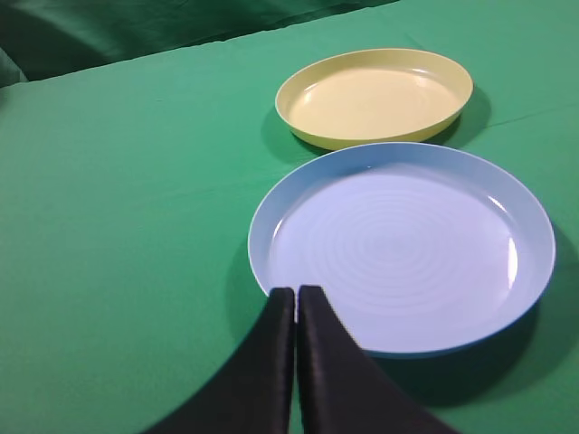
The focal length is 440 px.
camera proximity the surface at <319, 18> vs the surface at <219, 330> = The surface at <219, 330>
the surface at <410, 53> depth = 0.515m
the surface at <341, 39> range from camera = 0.626m
Distance (the surface at <410, 53>, the surface at <285, 27>) = 0.304m
further back: the surface at <285, 27> or the surface at <557, 419> = The surface at <285, 27>
the surface at <378, 260> distance to camera = 0.308m
